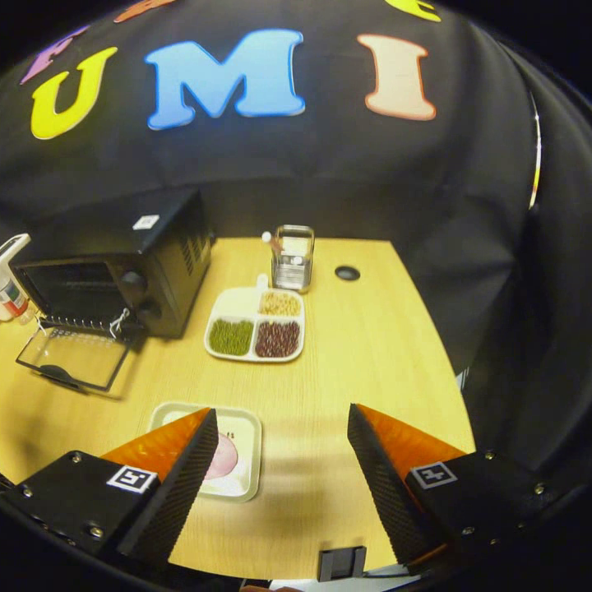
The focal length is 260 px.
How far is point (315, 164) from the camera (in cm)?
47.8
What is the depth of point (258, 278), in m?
0.517
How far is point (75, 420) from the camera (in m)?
0.290
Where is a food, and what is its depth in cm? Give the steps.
Position in the image: (231, 334)
Opposite edges: (208, 335), (251, 339)
Apparent size = √((251 − 208)² + (339 − 335)²) = 43 px
Actual size ≈ 7.2 cm
Distance = focal length × actual size / apparent size = 260 × 7.2 / 43 = 43.5 cm
